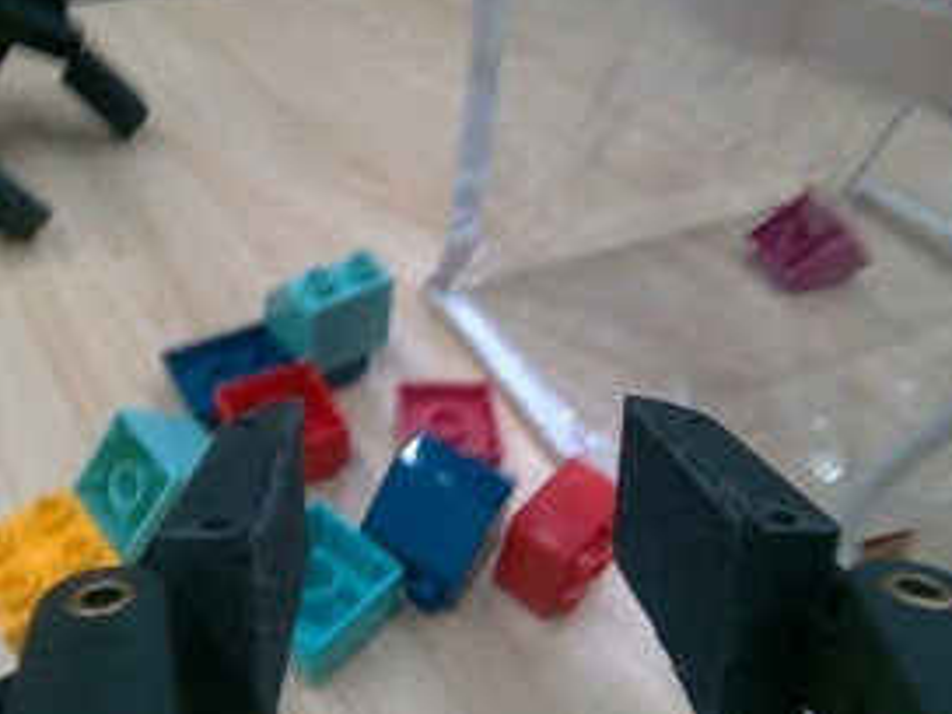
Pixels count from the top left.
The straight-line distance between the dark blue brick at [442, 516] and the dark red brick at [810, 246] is 9 in.
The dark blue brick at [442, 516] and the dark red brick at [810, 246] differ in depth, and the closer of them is the dark blue brick.
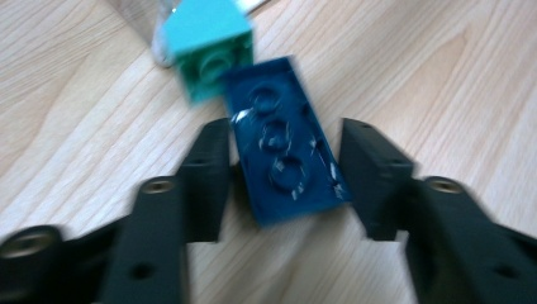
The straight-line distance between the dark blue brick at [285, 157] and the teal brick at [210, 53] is 2 in.
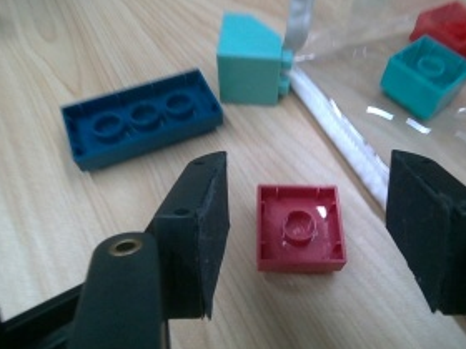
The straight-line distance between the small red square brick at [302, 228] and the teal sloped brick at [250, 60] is 3 in.
